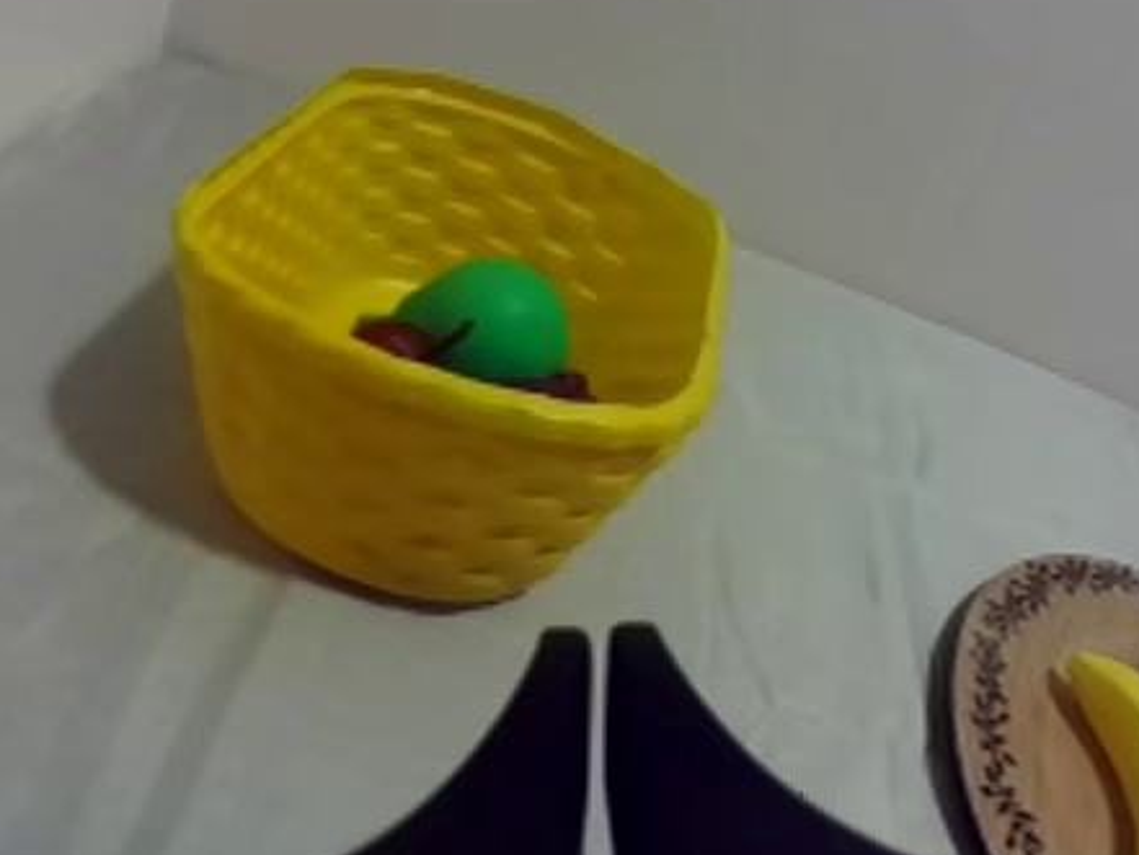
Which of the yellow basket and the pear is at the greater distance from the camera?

pear

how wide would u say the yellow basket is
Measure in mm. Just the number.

191

